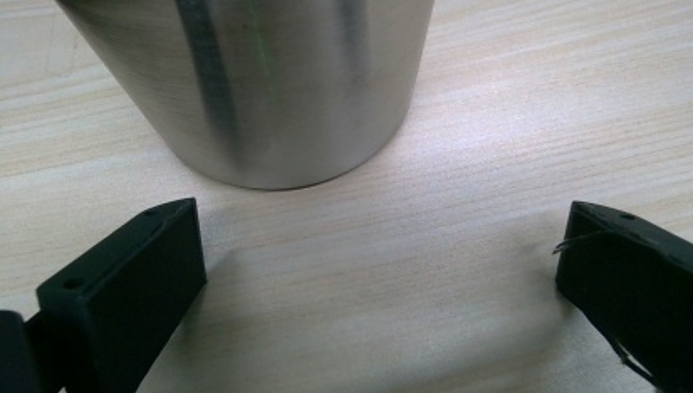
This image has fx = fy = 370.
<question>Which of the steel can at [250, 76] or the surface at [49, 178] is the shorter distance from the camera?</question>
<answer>The steel can at [250, 76].</answer>
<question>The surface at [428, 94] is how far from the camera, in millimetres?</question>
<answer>Approximately 132 millimetres.</answer>
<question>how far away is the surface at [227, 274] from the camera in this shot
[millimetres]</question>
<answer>Approximately 105 millimetres.</answer>
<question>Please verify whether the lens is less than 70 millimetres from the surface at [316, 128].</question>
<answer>No.</answer>
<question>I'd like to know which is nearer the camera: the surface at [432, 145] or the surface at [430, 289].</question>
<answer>The surface at [430, 289].</answer>
